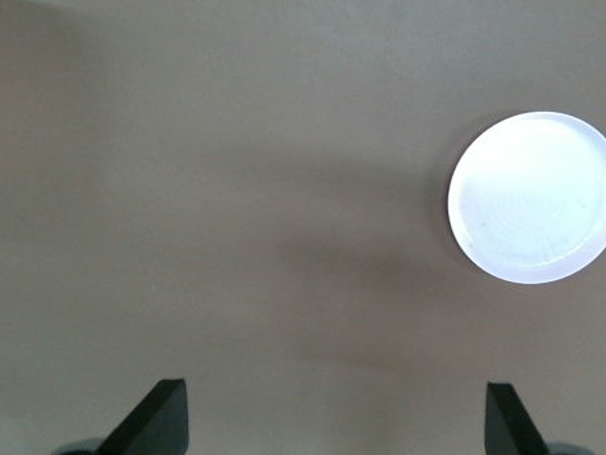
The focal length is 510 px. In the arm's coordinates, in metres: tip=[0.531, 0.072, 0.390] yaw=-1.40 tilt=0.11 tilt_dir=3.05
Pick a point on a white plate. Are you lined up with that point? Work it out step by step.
White plate: at (536, 193)
Going straight down, the gripper lands at: (371, 184)
Gap right in the image ≈ 0.177 m
Gap up in the image ≈ -0.011 m
Image right, in the arm's axes = (cos(yaw), sin(yaw)) = (cos(-1.40), sin(-1.40)) = (0.170, -0.985)
Image up, in the arm's axes = (-sin(yaw), cos(yaw)) = (0.985, 0.170)
Move = gap right × image right + gap up × image up = 0.177 × (0.170, -0.985) + (-0.011) × (0.985, 0.170) = (0.019, -0.176) m
New position = tip + move = (0.531, 0.072) + (0.019, -0.176) = (0.550, -0.104) m
Length of the move = √(0.019² + (-0.176)²) = 0.177 m
Lined up (within 0.02 m)? 0.177 ≥ 0.02, so no
